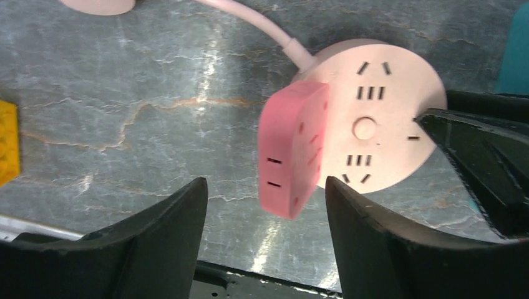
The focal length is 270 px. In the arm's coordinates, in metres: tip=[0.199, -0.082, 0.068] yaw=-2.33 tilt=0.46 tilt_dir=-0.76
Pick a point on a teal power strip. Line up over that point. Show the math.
Teal power strip: pixel (513, 79)
Going straight down, the gripper lands at: (265, 184)
Error right in the picture ≈ 0.155 m
Error up in the picture ≈ 0.049 m
Picture right, in the arm's axes = (cos(yaw), sin(yaw)) = (cos(-2.33), sin(-2.33)) = (-0.688, -0.725)
Picture up, in the arm's axes = (-sin(yaw), cos(yaw)) = (0.725, -0.688)
Move = error right * picture right + error up * picture up = 0.155 * (-0.688, -0.725) + 0.049 * (0.725, -0.688) = (-0.071, -0.146) m
New position = tip + move = (0.199, -0.082) + (-0.071, -0.146) = (0.128, -0.228) m
Length of the move = sqrt((-0.071)^2 + (-0.146)^2) = 0.162 m
Already lined up (within 0.02 m)? 0.162 >= 0.02, so no
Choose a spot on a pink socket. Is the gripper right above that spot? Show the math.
Pink socket: pixel (292, 121)
Going straight down, the gripper lands at: (265, 184)
Error right in the picture ≈ 0.014 m
Error up in the picture ≈ 0.039 m
Picture right, in the arm's axes = (cos(yaw), sin(yaw)) = (cos(-2.33), sin(-2.33)) = (-0.688, -0.725)
Picture up, in the arm's axes = (-sin(yaw), cos(yaw)) = (0.725, -0.688)
Move = error right * picture right + error up * picture up = 0.014 * (-0.688, -0.725) + 0.039 * (0.725, -0.688) = (0.019, -0.037) m
New position = tip + move = (0.199, -0.082) + (0.019, -0.037) = (0.218, -0.119) m
Length of the move = sqrt(0.019^2 + (-0.037)^2) = 0.042 m
Lined up (within 0.02 m)? 0.042 >= 0.02, so no
